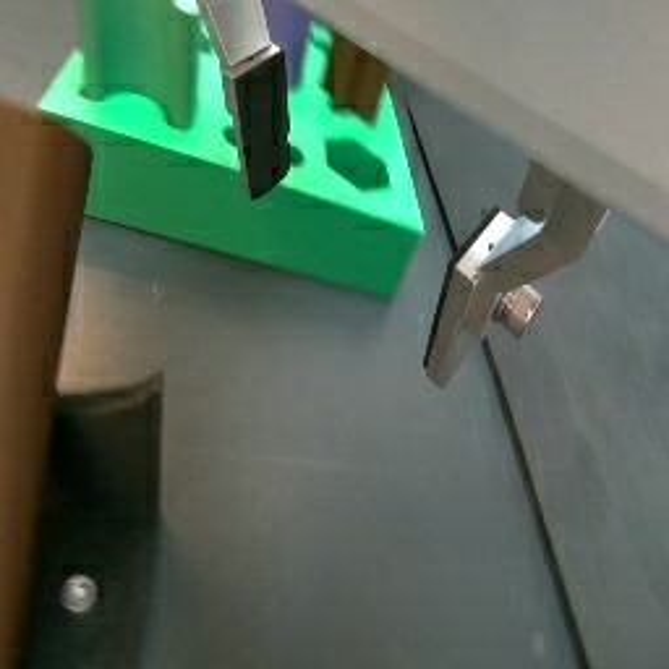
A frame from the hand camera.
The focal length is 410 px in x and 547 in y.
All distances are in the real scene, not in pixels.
measured distance point (260, 450) to point (456, 568) = 11 cm.
sensor-to-point (260, 450) distance = 21 cm.
dist point (61, 267) to point (544, 542) = 26 cm.
lens-to-point (61, 267) distance = 12 cm.
point (210, 215) to point (375, 424) straight line = 14 cm.
farther of point (210, 215) and point (456, 568) = Point (210, 215).
point (375, 424) depth from viewpoint = 24 cm.
